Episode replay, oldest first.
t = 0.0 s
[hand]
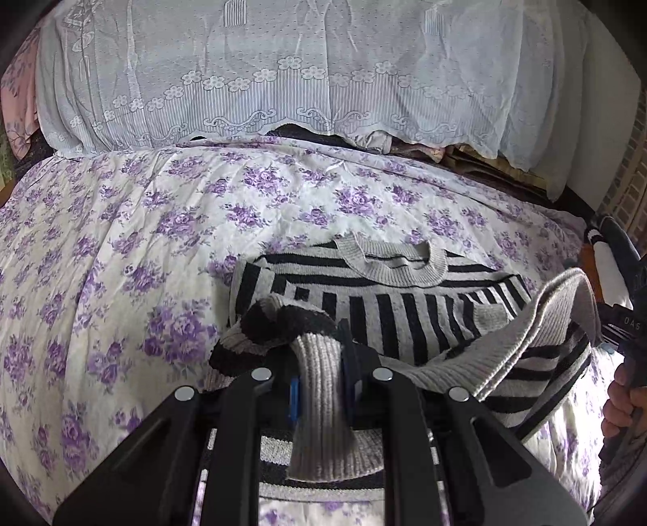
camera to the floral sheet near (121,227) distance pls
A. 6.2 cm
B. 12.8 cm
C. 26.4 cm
C.
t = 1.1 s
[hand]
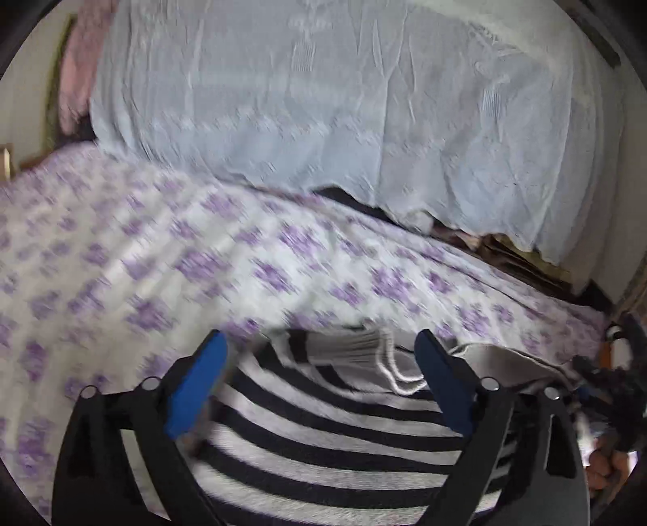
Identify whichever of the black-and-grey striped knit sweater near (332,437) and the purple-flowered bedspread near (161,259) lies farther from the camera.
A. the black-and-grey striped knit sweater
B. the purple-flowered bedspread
B.
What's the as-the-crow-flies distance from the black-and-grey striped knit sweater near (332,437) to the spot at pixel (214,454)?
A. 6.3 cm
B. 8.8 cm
B.
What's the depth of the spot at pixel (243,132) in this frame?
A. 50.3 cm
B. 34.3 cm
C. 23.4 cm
A.
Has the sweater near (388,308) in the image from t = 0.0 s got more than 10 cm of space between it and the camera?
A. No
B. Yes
B.
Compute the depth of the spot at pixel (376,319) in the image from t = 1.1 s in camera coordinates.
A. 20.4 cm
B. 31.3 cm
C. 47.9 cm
B.
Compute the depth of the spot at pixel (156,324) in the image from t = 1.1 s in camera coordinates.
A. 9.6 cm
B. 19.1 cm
B.
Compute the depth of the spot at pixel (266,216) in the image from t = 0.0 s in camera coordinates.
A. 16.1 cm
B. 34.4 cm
B.
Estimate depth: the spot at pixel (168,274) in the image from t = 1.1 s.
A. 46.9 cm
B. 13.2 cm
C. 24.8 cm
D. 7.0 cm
C.
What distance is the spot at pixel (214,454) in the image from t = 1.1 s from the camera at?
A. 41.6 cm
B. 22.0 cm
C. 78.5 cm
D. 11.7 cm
D.
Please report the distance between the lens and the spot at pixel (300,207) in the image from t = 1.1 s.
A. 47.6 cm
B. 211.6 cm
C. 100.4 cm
A.
